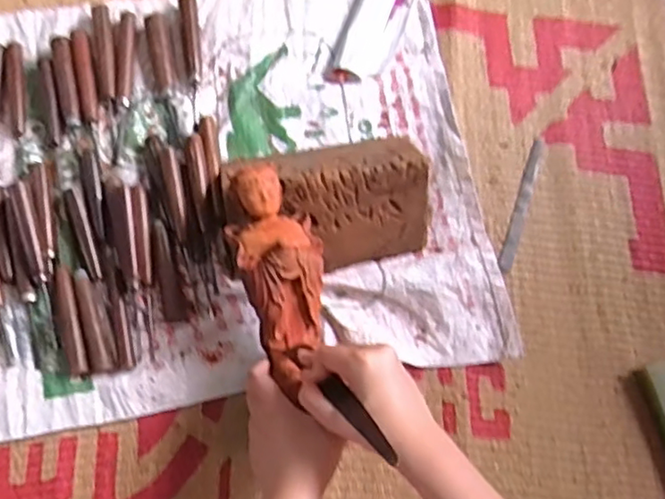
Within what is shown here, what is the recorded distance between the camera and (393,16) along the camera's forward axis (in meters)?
0.741

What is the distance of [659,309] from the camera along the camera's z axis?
687 millimetres

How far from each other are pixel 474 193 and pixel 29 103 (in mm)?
503

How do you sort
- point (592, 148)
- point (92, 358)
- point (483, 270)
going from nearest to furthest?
point (92, 358) → point (483, 270) → point (592, 148)

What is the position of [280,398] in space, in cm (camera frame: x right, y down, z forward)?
(-4.5, 12.8, 52.3)

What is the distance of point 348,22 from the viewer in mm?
736

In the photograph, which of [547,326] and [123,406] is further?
[547,326]

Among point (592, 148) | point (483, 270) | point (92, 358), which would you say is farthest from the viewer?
point (592, 148)

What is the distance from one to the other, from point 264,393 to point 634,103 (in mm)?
543

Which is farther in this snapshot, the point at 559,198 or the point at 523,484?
the point at 559,198

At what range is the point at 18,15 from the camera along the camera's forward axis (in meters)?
0.705

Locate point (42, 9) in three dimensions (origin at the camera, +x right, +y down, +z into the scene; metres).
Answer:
(-0.340, -0.281, 0.710)

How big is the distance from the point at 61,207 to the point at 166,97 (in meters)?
0.170

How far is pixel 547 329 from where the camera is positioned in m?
0.673

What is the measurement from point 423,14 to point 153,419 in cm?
54.8

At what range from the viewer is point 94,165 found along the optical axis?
25.64 inches

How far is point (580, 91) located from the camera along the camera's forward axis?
747mm

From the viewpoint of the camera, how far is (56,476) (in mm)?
579

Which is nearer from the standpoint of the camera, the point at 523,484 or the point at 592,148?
the point at 523,484

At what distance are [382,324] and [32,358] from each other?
363 millimetres

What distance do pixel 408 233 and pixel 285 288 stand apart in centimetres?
16.8

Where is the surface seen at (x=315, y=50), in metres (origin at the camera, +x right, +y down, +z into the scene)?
(-0.021, -0.231, 0.731)

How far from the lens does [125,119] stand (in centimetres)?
68.1
